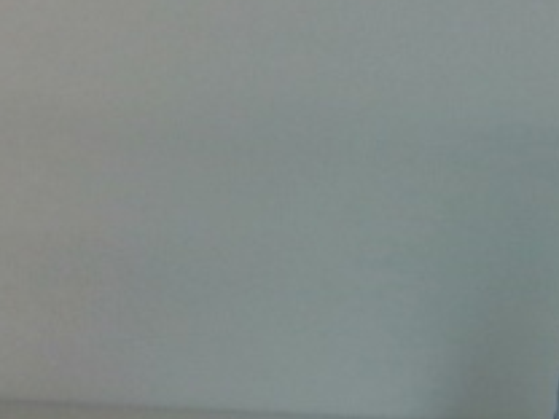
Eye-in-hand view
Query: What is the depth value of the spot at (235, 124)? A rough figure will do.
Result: Roughly 66 centimeters.
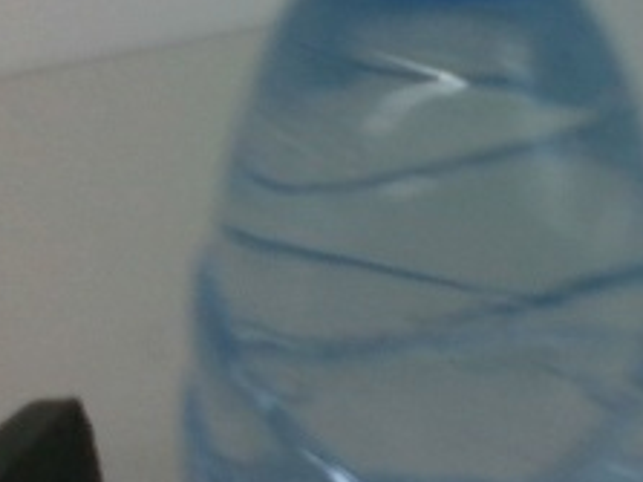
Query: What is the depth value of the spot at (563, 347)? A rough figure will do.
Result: Roughly 30 centimeters.
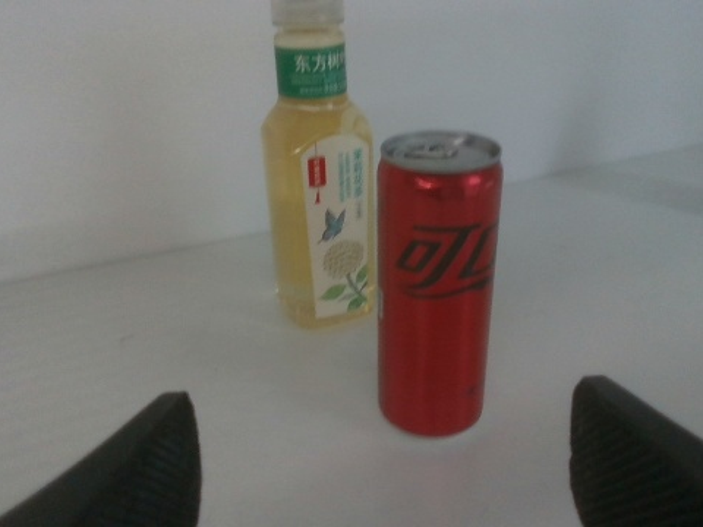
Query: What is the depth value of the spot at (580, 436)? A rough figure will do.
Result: Roughly 11 centimeters.
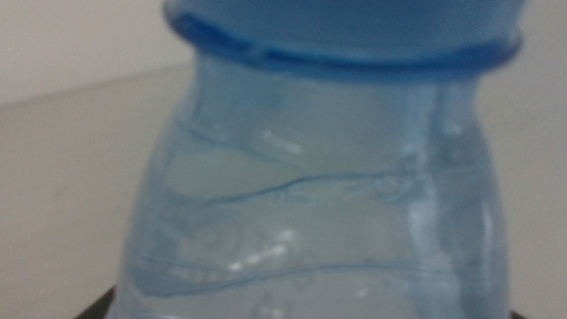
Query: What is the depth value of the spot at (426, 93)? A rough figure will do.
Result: Roughly 43 centimeters.
